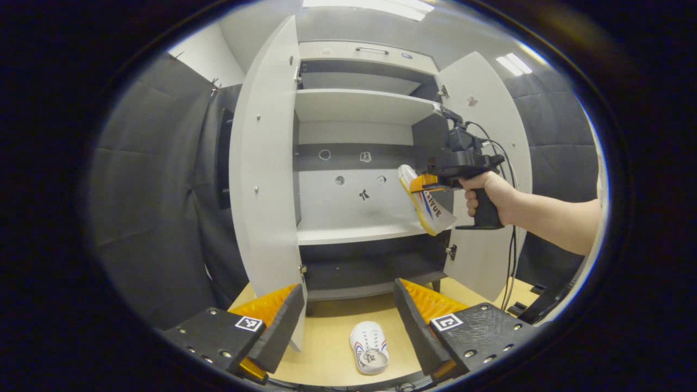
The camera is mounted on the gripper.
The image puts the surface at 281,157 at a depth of 306 millimetres.
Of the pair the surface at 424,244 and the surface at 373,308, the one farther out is the surface at 424,244.
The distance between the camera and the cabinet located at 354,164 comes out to 615 millimetres.
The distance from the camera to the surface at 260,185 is 201 millimetres.
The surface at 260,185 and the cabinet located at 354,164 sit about 449 millimetres from each other.
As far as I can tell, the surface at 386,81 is 522 millimetres from the camera.
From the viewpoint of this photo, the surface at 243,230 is 150 millimetres away.
